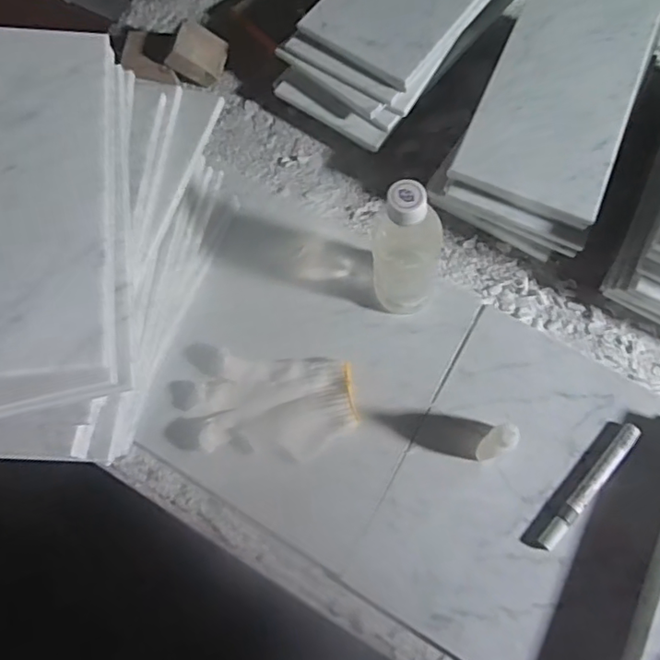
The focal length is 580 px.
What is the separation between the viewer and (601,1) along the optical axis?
24.39 inches

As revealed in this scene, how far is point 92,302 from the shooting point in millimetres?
426

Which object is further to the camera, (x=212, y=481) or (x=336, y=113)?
(x=336, y=113)

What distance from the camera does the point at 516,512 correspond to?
54.2 centimetres

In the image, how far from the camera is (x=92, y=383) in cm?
42.6

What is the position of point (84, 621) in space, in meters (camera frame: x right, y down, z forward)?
(-0.537, 0.636, 1.434)

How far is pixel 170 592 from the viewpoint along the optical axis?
1.455 meters

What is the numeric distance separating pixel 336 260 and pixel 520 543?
329mm

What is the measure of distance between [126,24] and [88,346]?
22.83 inches

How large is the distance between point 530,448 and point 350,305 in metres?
0.228

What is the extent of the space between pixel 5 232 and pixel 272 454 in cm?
30.6

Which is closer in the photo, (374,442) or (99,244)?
(99,244)

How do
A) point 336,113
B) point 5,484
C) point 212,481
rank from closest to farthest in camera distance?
1. point 212,481
2. point 336,113
3. point 5,484

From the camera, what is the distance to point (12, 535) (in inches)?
54.57

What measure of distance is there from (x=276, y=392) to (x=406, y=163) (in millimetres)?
332

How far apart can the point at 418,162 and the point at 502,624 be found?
50.7 cm

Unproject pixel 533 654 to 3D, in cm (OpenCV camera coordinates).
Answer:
(17.8, 27.6, 52.2)

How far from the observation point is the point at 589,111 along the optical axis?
556 millimetres

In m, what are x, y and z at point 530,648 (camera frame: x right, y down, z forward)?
(0.176, 0.271, 0.524)

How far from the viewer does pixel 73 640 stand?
56.16 inches

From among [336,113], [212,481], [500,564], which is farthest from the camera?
[336,113]

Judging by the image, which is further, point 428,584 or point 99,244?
point 428,584

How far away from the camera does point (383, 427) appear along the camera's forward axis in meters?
0.581
